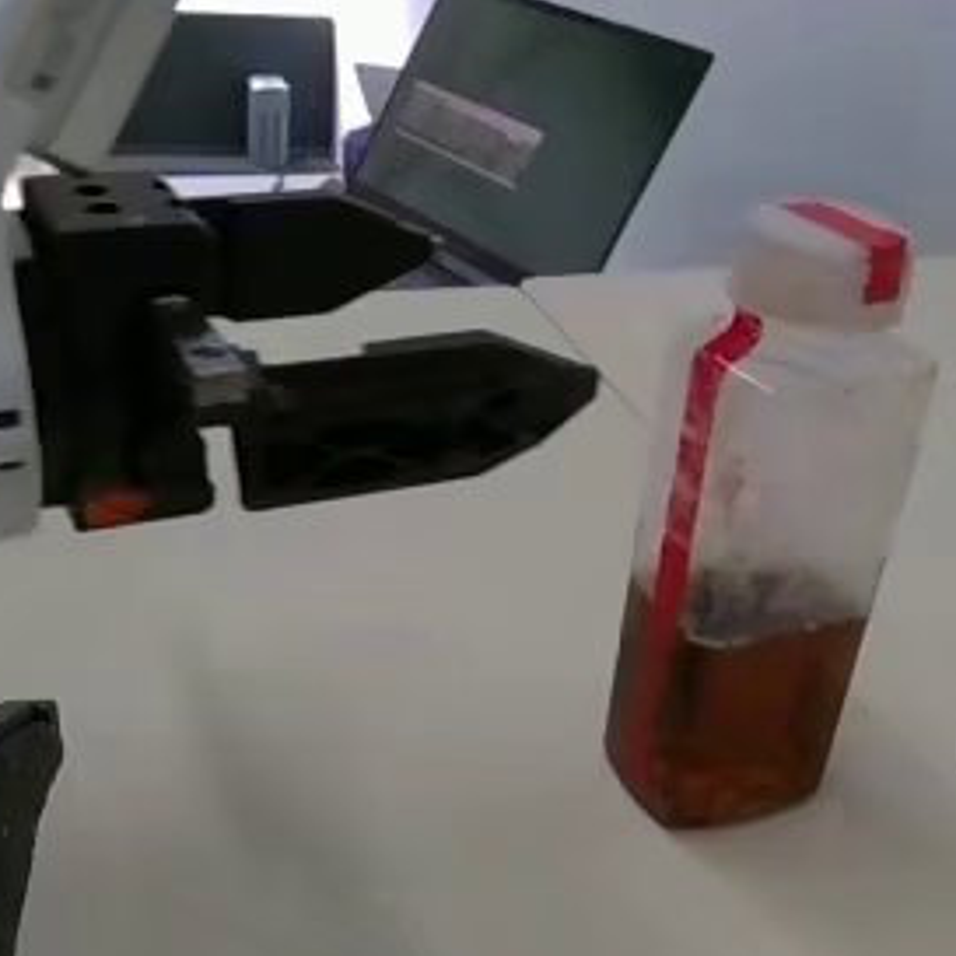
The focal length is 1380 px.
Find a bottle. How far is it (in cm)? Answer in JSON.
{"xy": [789, 428], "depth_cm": 30.5}
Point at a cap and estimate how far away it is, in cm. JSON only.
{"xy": [821, 264], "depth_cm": 29.0}
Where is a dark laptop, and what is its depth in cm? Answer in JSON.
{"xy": [530, 120], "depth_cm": 109.8}
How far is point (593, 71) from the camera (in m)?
1.059
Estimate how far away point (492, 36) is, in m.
1.154
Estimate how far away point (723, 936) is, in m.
0.336
